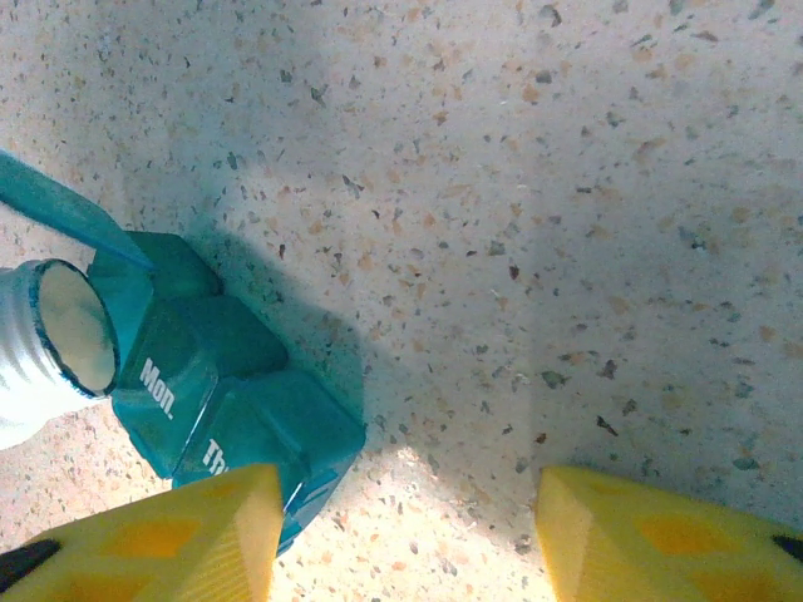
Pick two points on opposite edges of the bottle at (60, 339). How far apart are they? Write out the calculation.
Actual span: about 3.6 cm
Edge pixels: (60, 260), (60, 415)
Span in pixels = 415 - 260 = 155 px
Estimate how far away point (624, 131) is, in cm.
8.2
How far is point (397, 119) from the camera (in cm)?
10.4
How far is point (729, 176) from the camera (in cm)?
7.5
